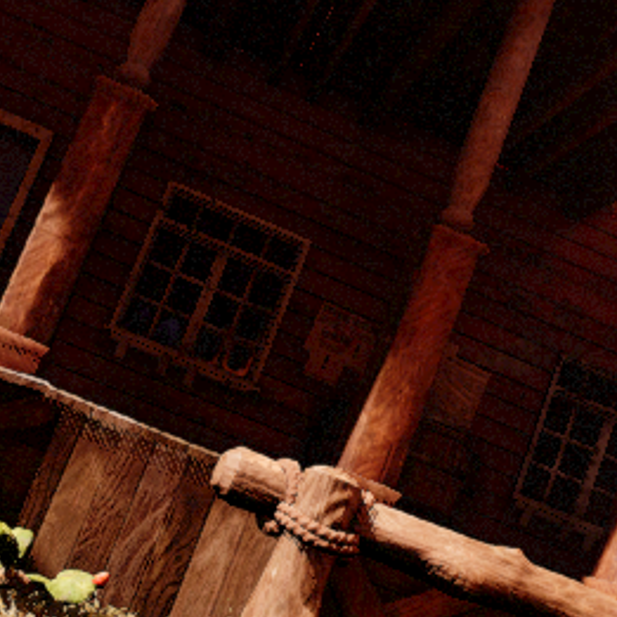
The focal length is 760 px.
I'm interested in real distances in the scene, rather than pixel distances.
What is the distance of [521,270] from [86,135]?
495cm

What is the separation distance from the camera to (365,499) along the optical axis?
1.91 m

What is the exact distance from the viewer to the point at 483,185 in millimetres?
4653

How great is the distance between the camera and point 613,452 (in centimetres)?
1059

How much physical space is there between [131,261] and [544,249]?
156 inches

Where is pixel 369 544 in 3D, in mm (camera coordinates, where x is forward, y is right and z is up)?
(1889, 142, -598)

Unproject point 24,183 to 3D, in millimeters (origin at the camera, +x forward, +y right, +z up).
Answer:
(6458, -2509, 1082)

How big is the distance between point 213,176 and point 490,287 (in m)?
2.81

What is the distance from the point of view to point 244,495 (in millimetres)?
1827

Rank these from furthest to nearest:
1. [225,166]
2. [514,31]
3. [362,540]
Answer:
[225,166]
[514,31]
[362,540]

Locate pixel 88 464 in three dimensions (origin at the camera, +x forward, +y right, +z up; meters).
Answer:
(3.50, -1.08, -0.77)

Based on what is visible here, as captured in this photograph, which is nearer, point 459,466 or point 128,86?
point 128,86

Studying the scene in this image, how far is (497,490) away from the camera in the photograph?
7269 mm

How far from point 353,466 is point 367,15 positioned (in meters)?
3.74

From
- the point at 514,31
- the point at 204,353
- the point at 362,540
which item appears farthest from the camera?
the point at 204,353

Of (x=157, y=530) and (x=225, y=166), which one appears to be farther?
(x=225, y=166)

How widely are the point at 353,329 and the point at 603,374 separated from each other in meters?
2.49

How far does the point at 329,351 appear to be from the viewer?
705 centimetres

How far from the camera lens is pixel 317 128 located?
295 inches

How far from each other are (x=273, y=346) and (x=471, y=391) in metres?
1.92

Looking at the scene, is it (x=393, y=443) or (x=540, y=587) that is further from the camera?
(x=393, y=443)

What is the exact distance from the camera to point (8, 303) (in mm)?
3681

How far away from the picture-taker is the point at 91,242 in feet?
12.8
